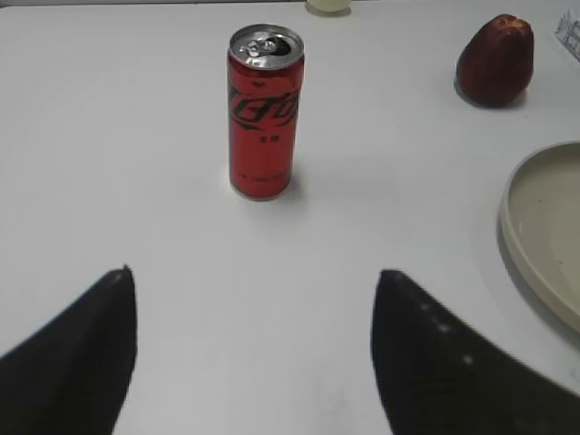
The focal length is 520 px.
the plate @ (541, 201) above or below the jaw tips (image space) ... Above.
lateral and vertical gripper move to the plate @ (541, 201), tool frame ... Right 23 cm, then down 10 cm.
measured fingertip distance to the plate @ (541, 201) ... 38 cm.
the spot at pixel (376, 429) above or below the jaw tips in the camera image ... Below.
